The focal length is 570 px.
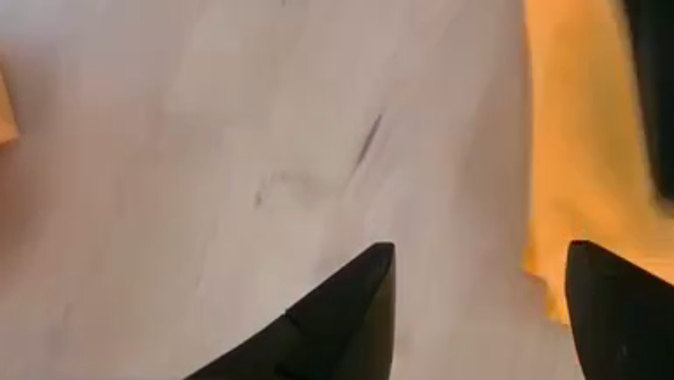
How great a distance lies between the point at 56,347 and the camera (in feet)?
0.841

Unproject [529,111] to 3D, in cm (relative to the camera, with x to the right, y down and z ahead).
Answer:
(8.3, -3.4, 23.4)

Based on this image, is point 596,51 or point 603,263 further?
point 596,51

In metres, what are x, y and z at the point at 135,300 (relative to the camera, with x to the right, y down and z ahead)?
(-0.083, 0.046, 0.254)

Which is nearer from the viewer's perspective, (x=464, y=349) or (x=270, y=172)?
(x=464, y=349)

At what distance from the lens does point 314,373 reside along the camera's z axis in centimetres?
6.2

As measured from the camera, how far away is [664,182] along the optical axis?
13.5cm

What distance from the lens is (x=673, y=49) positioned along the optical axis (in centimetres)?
11.9

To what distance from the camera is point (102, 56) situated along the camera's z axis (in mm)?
286

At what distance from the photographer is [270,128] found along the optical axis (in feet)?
0.847

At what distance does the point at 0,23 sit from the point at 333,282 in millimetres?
286

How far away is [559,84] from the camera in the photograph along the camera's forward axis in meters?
0.208

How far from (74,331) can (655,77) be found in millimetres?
242

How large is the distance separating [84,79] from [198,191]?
0.082m

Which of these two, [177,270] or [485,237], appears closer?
[485,237]

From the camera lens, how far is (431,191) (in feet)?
0.773

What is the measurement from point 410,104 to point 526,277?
0.292 feet
